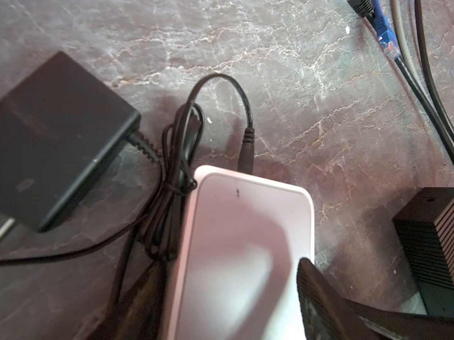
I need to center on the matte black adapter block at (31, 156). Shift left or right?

left

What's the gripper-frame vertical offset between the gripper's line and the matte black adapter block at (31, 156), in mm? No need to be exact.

56 mm up

